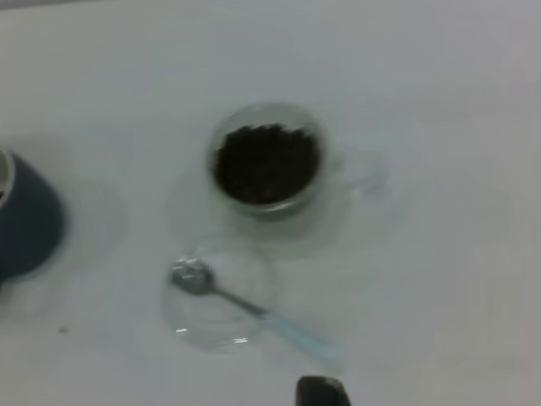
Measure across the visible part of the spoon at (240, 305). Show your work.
Physical span ~ 13.7 cm
Edge pixels: (174, 264), (330, 362)
Span in pixels = sqrt((330 - 174)**2 + (362 - 264)**2) = 184 px
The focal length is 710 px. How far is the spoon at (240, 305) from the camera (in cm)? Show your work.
Distance from the camera = focal length * physical span / span in pixels = 710 * 13.7 / 184 = 52.9 cm
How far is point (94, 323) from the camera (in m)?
0.540
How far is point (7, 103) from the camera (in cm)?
65.9
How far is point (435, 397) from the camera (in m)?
0.464
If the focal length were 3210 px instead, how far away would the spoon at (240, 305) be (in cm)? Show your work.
Distance from the camera = focal length * physical span / span in pixels = 3210 * 13.7 / 184 = 239.0 cm
